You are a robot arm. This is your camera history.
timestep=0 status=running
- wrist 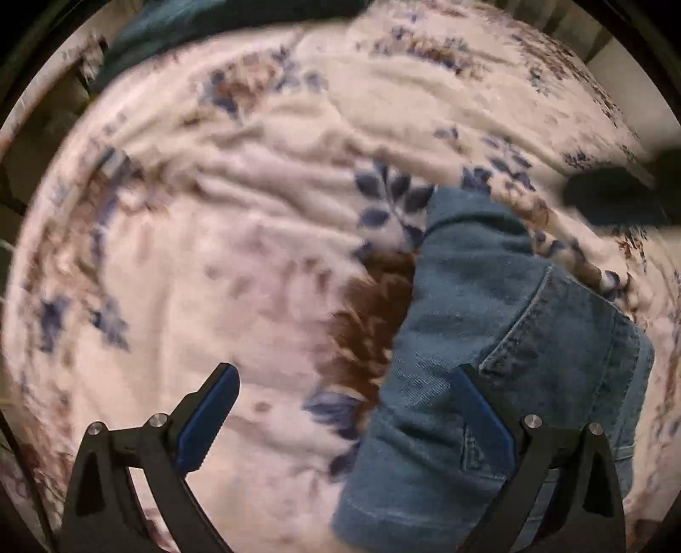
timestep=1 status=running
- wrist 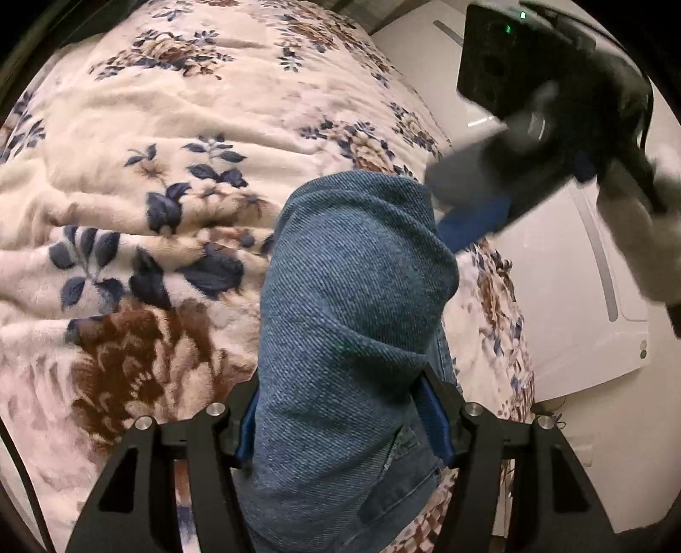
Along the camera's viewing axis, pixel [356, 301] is 9 cm out.
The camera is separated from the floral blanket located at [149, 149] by 17 cm.
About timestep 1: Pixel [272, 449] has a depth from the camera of 7 cm.
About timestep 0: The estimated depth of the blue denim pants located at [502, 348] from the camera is 11 cm.
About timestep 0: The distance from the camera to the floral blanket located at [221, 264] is 18 cm.
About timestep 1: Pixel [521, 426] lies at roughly 7 cm from the camera.
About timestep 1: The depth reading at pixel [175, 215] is 18 cm.
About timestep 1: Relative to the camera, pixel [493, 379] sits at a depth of 45 cm.
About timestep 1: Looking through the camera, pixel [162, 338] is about 15 cm away.
